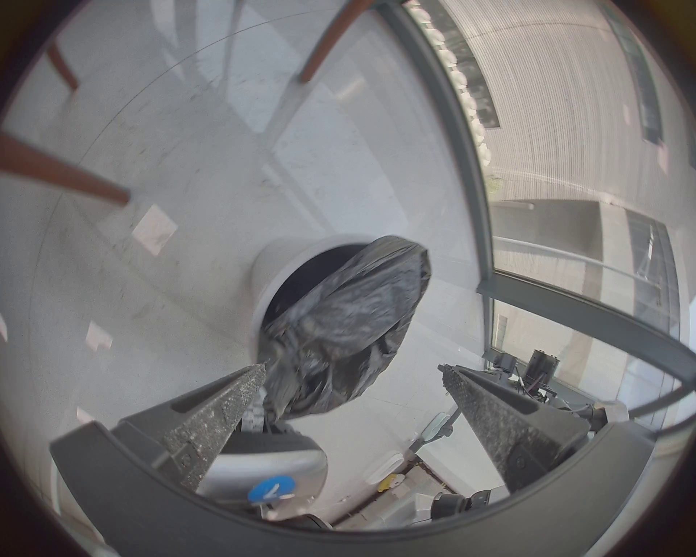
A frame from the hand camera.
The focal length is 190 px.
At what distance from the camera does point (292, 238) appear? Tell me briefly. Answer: The z-distance from the camera to point (292, 238) is 39.0 centimeters.
